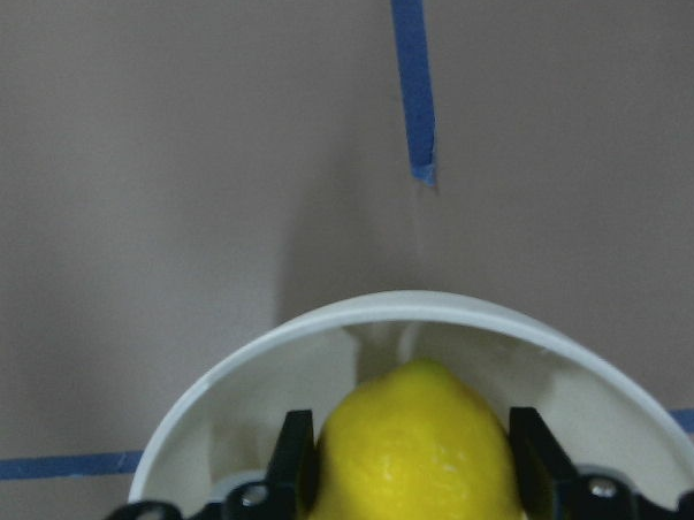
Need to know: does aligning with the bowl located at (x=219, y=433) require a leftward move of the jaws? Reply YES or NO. YES.
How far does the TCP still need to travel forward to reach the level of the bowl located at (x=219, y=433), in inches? 0.3 in.
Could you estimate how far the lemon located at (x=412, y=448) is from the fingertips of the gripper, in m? 0.026 m.
